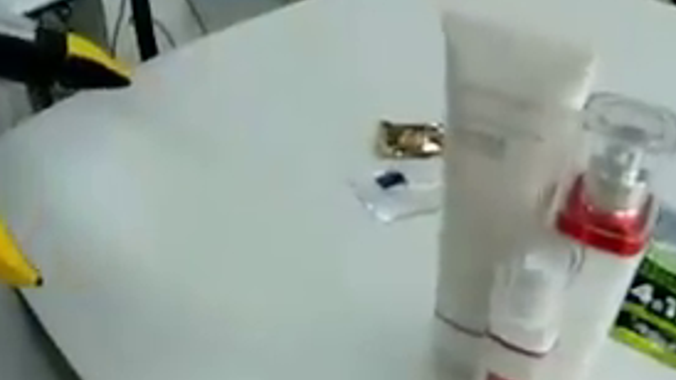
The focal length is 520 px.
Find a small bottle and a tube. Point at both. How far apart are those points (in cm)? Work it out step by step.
Small bottle: at (529, 282), depth ≈ 18.0 cm
Tube: at (516, 85), depth ≈ 18.5 cm
Offset in the image plane ≈ 7.1 cm
Depth offset = 18.5 - 18.0 = 0.5 cm
Total distance = √(offset in the image plane² + depth offset²) = √(7.1² + 0.5²) = 7.1 cm
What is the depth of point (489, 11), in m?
0.808
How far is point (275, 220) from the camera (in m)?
0.374
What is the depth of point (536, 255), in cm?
18.3
